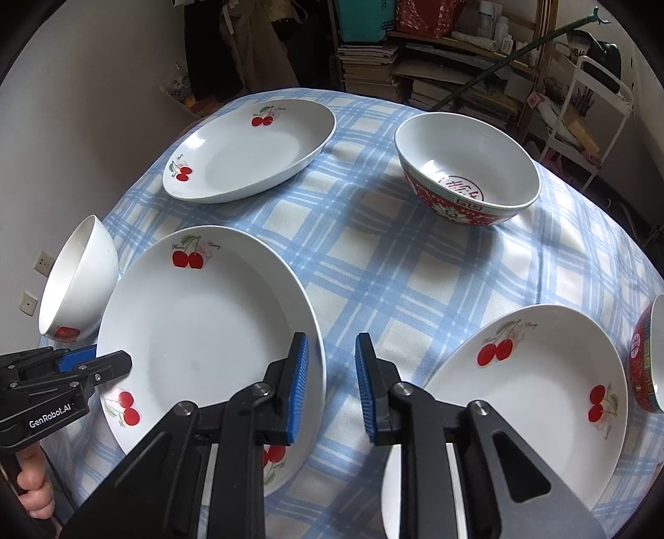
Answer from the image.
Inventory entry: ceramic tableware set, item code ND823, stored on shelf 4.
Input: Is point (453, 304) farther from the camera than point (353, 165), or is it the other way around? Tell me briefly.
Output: It's point (353, 165).
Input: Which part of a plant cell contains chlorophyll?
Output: Chlorophyll is contained in the chloroplasts.
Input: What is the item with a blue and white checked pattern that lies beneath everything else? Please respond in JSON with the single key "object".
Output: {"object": "tablecloth"}
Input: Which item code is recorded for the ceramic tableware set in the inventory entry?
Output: The recorded item code is ND823.
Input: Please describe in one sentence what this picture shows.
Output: Black gripper jaws with blue pads are positioned over a table set with white plates decorated with cherries and several bowls, while another gripper is held at the left.
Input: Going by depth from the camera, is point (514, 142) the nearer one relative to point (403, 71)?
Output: yep
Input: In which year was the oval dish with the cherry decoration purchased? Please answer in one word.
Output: Unknown
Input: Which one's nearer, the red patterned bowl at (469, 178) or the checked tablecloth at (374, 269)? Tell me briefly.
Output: I'd say the checked tablecloth.
